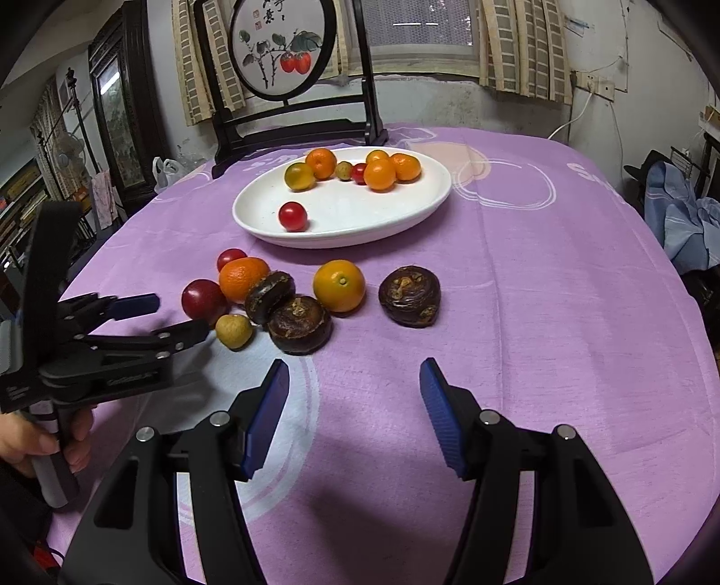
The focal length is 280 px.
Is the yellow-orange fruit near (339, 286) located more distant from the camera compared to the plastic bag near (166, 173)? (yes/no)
No.
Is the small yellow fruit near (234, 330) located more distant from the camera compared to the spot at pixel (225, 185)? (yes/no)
No.
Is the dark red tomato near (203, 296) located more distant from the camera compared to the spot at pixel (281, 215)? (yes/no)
No.
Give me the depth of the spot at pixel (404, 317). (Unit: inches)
I'd say 7.2 inches.
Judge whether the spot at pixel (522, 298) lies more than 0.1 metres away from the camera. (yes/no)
Yes.
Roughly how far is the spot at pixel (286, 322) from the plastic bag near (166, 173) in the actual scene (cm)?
Looks like 125.7 centimetres.
